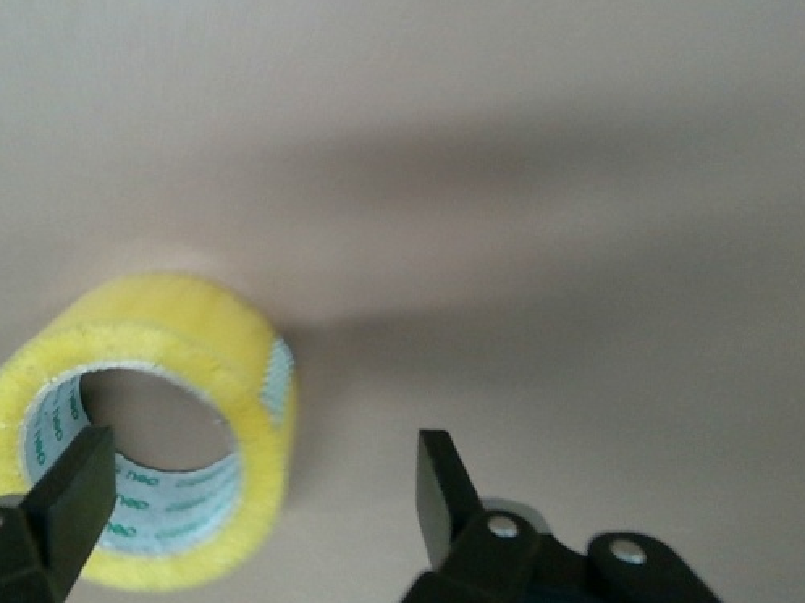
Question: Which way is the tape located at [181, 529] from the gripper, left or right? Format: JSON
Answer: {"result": "left"}

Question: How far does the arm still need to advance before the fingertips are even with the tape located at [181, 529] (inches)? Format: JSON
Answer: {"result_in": 2.1}

